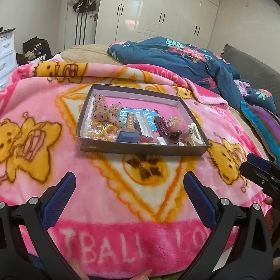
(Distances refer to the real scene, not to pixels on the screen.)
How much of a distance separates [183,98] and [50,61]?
559 mm

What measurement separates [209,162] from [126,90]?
321 millimetres

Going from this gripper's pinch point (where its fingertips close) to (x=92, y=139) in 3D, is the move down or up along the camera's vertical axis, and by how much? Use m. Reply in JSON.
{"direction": "up", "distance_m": 0.033}

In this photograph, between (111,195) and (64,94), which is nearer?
(111,195)

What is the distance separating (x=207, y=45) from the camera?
6.959 ft

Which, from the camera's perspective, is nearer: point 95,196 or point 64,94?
point 95,196

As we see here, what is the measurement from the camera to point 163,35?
6.551ft

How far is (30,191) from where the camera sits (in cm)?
14.4

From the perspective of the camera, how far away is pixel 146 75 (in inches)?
19.86

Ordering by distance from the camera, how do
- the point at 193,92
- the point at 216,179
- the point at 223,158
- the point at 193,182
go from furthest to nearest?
the point at 193,92, the point at 223,158, the point at 216,179, the point at 193,182

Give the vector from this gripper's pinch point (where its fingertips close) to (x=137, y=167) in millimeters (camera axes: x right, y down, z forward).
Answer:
(6, 19, 118)

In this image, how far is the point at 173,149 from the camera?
0.269 meters

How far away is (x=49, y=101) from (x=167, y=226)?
42.5 cm

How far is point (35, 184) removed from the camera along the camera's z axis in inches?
6.18

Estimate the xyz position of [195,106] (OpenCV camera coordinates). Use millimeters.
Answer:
(229, -135, 494)

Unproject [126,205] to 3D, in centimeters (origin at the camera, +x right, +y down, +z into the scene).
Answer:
(-2.0, 10.3, 19.1)

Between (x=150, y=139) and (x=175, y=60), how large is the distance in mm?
508

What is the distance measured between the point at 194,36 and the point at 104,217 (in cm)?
315.9

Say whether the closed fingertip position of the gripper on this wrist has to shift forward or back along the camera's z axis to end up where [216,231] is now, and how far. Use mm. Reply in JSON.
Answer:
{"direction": "back", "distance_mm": 83}

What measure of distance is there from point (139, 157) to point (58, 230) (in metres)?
0.202

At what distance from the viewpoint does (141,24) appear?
5.852 feet

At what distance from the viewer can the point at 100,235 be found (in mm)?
147

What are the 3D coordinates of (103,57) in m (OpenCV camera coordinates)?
(-0.255, -0.593, 0.797)

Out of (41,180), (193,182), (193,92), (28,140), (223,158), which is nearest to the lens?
(193,182)

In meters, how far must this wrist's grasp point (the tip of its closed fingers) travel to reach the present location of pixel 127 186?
0.097

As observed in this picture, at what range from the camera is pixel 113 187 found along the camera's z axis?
208 millimetres

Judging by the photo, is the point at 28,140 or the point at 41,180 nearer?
the point at 41,180
